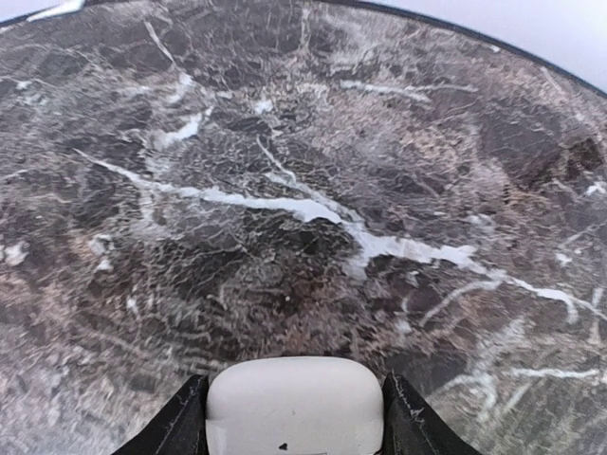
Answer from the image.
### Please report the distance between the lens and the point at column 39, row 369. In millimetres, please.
109

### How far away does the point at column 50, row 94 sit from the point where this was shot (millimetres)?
140

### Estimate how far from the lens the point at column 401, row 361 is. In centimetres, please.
12

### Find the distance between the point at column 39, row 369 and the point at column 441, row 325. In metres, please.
0.18

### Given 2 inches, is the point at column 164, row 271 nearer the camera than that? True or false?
false

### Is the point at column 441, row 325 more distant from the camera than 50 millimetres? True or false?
true

